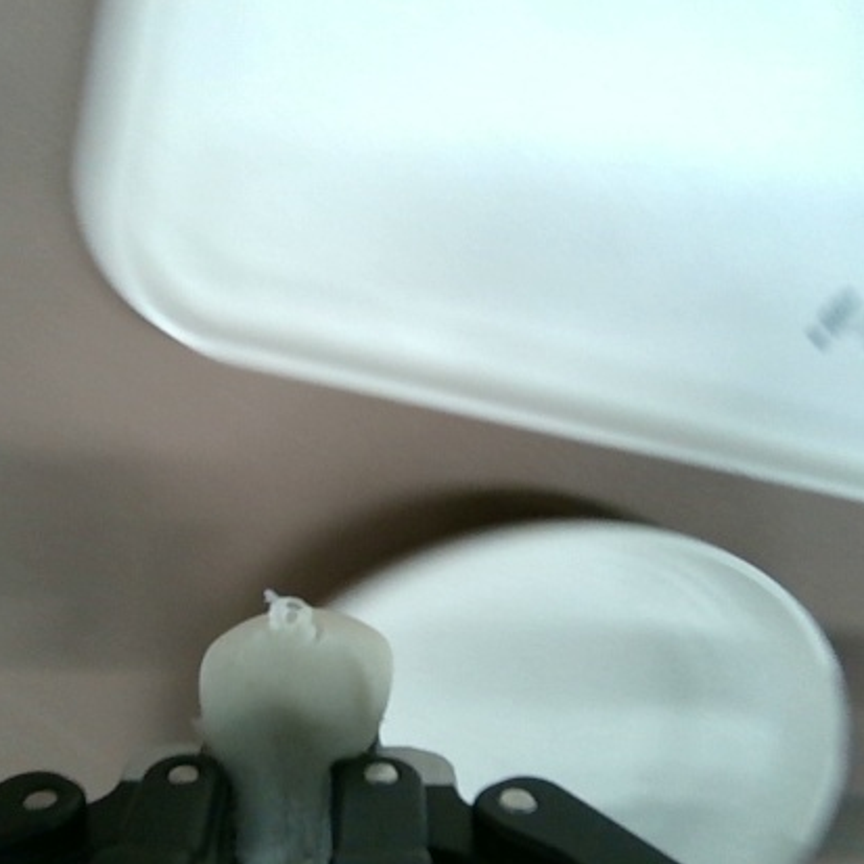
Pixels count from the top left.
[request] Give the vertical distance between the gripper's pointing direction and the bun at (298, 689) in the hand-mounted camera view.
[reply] Up 2.8 cm
